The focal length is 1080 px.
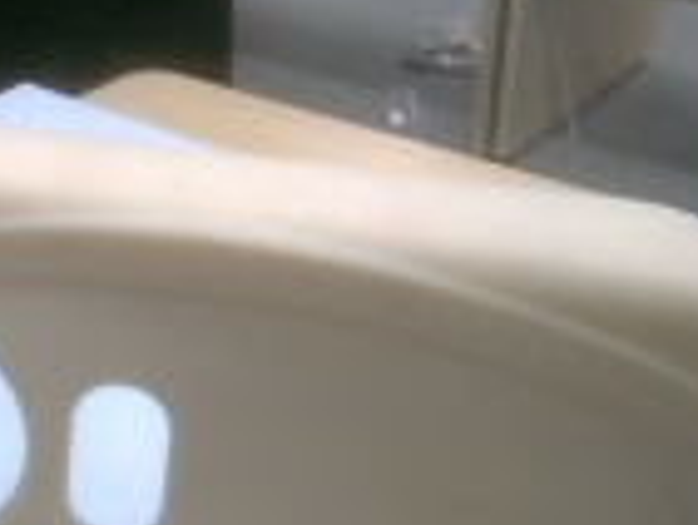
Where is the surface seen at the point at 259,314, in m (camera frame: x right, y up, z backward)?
(-0.006, -0.004, -0.074)

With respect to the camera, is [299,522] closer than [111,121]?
Yes

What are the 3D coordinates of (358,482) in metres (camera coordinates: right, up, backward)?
(0.000, -0.015, -0.078)

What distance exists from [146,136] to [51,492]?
485mm

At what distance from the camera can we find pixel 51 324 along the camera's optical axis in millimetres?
74

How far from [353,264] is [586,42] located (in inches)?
77.98

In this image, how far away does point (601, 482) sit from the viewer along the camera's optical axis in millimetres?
79

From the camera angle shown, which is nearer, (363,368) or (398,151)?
(363,368)

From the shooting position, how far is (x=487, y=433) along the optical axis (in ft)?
0.253

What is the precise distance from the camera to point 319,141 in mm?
577

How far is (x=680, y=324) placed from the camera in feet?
0.249

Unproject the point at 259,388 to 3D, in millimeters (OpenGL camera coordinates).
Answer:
(-6, -9, -76)

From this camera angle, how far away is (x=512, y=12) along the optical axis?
180.7 cm

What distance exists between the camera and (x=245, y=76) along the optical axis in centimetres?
224.1

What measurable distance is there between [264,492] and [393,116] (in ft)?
6.588

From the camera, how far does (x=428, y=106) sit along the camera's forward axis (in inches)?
82.47

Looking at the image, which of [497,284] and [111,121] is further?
[111,121]

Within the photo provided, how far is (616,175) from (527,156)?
0.142 meters

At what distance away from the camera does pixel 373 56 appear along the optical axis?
2.303 meters

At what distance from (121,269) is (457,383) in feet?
0.077
